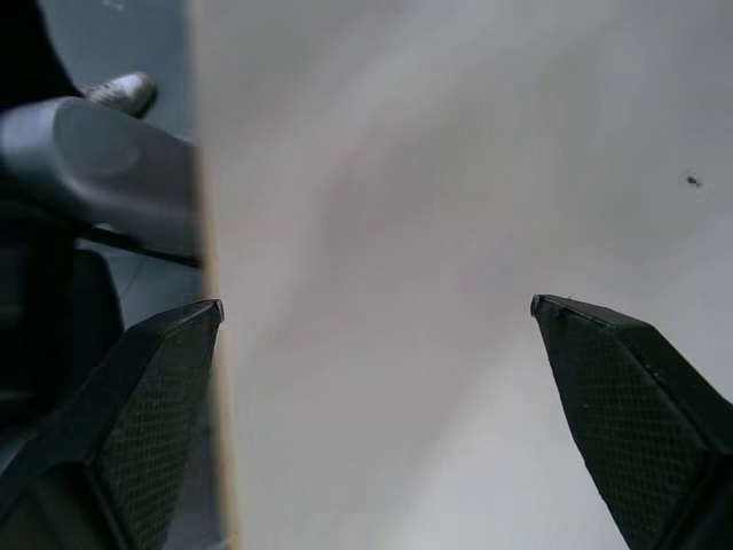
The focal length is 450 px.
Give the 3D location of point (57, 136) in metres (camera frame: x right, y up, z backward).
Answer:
(-0.219, 0.100, -0.323)

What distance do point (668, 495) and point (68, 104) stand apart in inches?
16.16

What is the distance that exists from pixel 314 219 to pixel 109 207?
0.872ft

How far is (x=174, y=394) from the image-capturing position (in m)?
0.076

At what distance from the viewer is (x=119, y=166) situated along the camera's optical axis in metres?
0.365

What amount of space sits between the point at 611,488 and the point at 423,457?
0.075 meters

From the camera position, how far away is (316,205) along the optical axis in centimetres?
18.5

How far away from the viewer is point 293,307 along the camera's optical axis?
0.170 meters

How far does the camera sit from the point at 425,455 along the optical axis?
0.468ft

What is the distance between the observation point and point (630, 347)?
2.76 inches

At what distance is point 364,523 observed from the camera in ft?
0.464

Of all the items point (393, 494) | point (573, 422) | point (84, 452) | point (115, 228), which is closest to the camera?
point (84, 452)

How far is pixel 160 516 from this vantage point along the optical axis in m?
0.069

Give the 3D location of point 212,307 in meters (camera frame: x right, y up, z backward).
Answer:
(-0.033, -0.007, -0.100)

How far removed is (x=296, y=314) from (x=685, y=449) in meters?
0.129

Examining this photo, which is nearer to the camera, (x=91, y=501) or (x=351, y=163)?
(x=91, y=501)

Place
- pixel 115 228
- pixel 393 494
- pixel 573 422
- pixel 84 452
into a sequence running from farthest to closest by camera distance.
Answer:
pixel 115 228 → pixel 393 494 → pixel 573 422 → pixel 84 452

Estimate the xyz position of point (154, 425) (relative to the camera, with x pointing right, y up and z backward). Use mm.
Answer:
(-31, -23, -68)

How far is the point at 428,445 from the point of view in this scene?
143 millimetres

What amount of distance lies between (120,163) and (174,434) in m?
0.354

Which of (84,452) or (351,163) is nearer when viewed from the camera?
(84,452)

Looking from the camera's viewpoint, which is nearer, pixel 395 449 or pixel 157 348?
pixel 157 348
